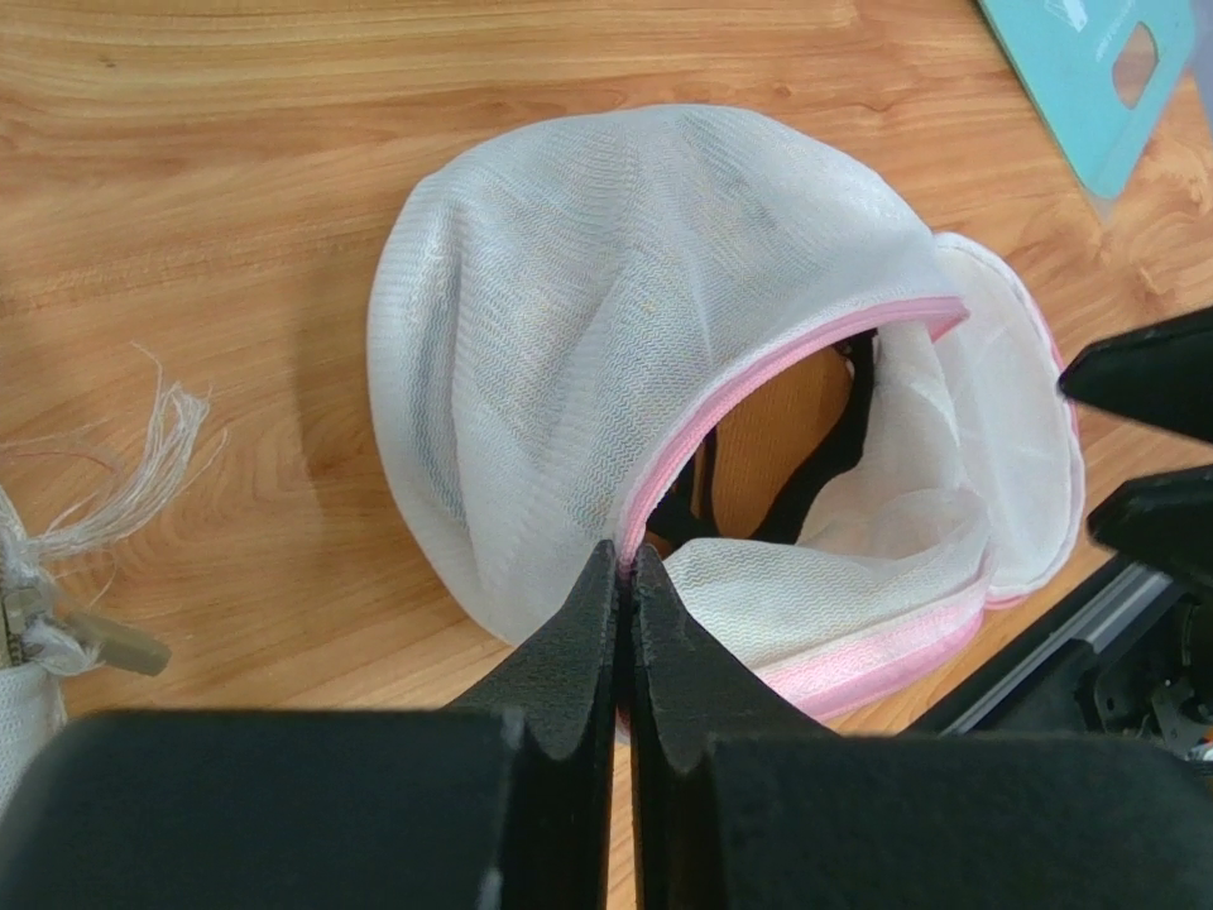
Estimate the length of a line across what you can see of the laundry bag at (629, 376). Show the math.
Actual span: about 19.3 cm
Endpoints: (369, 315), (1083, 484)
Span in pixels = sqrt((1083 - 369)^2 + (484 - 315)^2) = 734 px
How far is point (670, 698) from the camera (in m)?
0.08
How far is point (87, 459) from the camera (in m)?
0.20
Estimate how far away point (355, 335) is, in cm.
23.4
